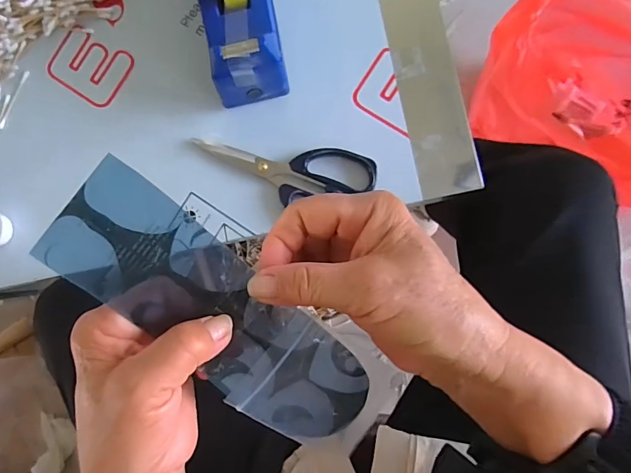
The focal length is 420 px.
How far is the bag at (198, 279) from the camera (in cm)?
22.0
